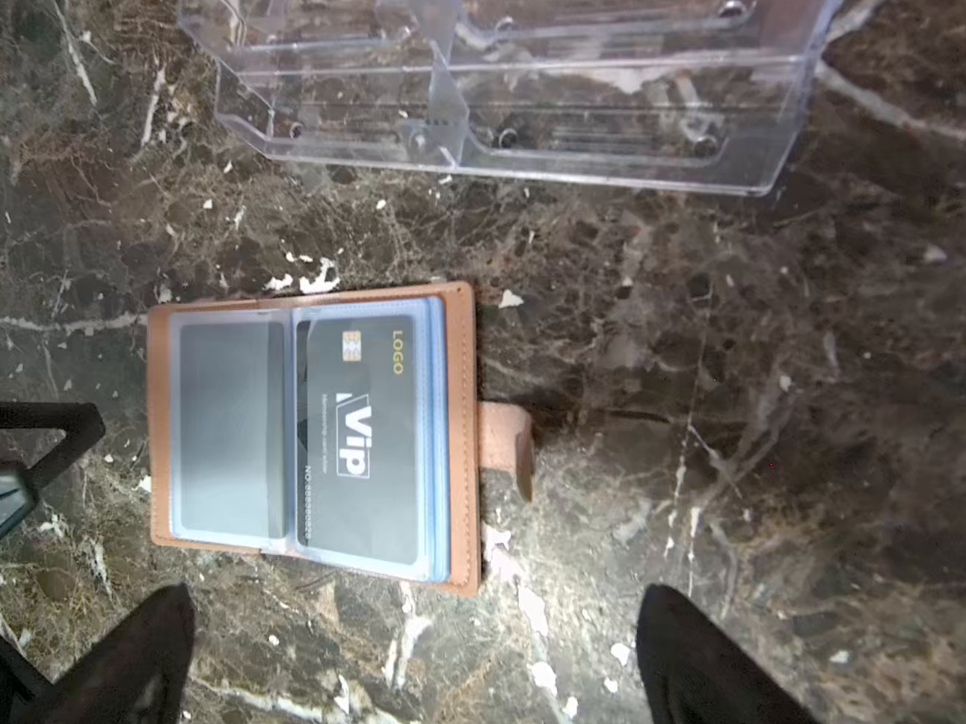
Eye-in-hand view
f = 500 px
[request] In 3D, how far are the fingertips from the dark grey credit card at (358, 498)?
[reply] 0.101 m
